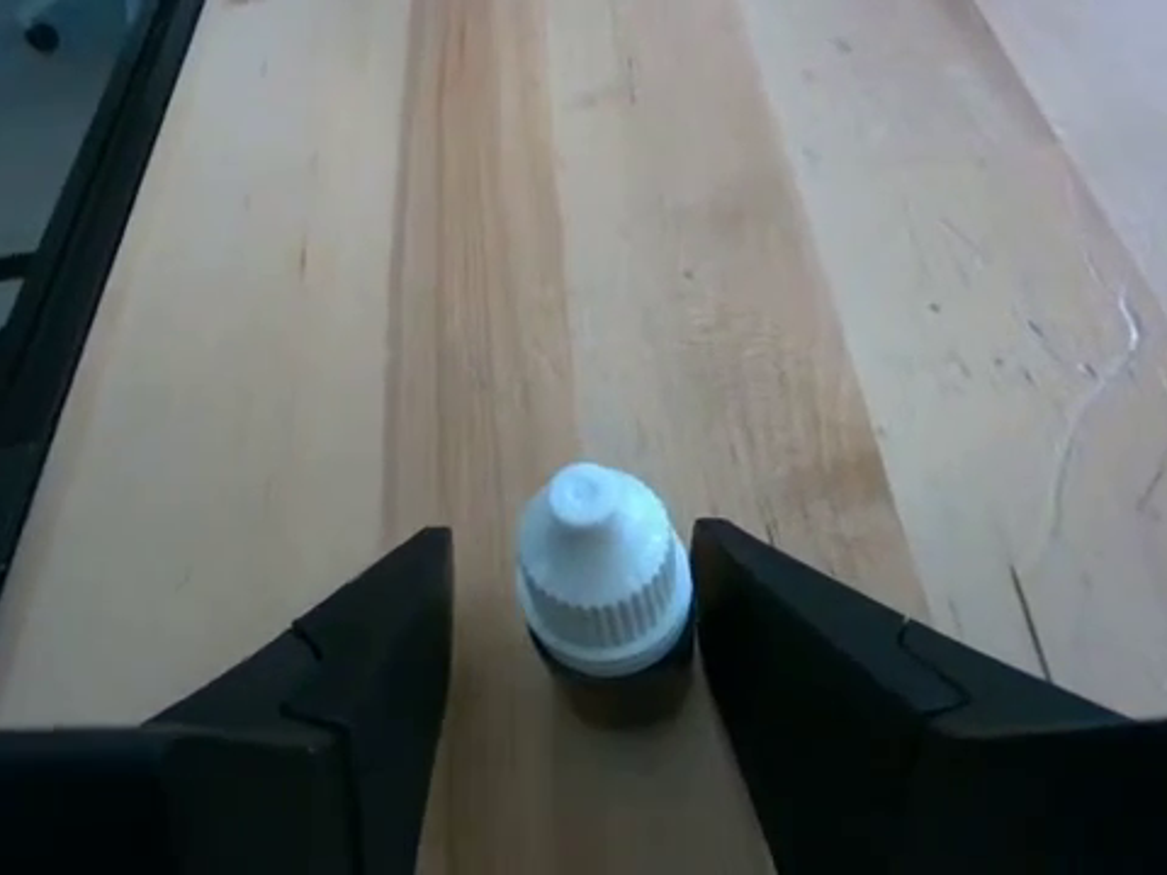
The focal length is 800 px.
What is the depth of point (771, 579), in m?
0.076
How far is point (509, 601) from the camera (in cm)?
9.0
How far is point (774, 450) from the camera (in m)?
0.096
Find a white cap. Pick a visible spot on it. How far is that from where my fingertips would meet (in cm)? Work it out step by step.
Where the fingertips would meet: pixel (591, 569), depth ≈ 10.9 cm
White cap: pixel (604, 582), depth ≈ 7.2 cm
Ahead = object depth - fingertip depth = 7.2 - 10.9 = -3.7 cm
Right of the fingertips ≈ -0.2 cm
Down from the fingertips ≈ -0.5 cm
Distance = √(ahead² + right² + down²) = √((-3.7)² + (-0.2)² + (-0.5)²) = 3.7 cm
